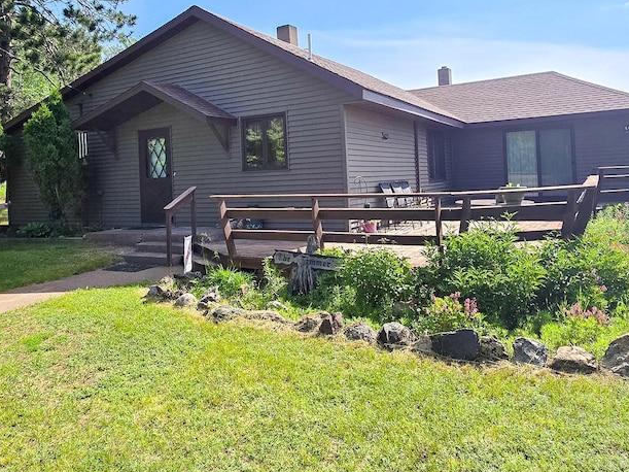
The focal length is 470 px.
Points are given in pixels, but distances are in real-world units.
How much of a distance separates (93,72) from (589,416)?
1280cm

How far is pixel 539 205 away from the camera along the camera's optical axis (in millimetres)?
6314

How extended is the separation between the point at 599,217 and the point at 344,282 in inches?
230

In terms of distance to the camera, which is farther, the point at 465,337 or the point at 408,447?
the point at 465,337

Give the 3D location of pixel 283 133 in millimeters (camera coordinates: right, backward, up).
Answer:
(-659, -9738, 2208)

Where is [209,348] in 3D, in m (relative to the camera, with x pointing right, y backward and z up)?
(-0.93, -4.29, -0.97)

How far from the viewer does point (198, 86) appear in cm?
1073

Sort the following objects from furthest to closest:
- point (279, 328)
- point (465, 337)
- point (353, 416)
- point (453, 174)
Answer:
point (453, 174) > point (279, 328) > point (465, 337) > point (353, 416)

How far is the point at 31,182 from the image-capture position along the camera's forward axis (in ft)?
44.5

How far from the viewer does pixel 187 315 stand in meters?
5.21

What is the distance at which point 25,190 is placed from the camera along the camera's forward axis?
45.0ft

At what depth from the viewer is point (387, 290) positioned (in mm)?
5142

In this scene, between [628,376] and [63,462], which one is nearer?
[63,462]

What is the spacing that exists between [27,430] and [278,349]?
74.3 inches

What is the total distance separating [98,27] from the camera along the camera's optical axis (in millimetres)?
17704

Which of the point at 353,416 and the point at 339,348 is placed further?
the point at 339,348

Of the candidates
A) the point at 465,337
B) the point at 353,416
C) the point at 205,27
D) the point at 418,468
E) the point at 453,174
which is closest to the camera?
the point at 418,468

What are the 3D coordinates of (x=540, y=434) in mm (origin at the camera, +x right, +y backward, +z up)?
(1306, -2917, -1120)

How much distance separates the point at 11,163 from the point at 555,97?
54.0ft

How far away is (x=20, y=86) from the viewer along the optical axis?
23.9m

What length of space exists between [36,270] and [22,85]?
24.2 meters

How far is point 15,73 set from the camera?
774 inches

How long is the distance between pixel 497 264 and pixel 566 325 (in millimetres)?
778
